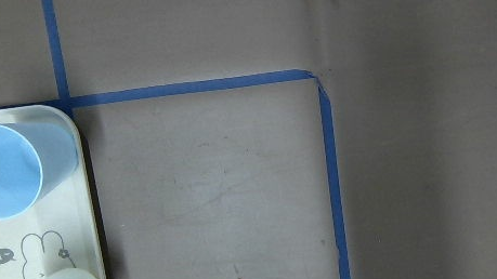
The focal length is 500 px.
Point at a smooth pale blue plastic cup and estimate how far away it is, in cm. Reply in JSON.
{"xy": [17, 161], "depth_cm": 46.3}
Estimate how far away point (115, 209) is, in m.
0.481
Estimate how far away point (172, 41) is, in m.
0.459
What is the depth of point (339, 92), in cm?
46.5
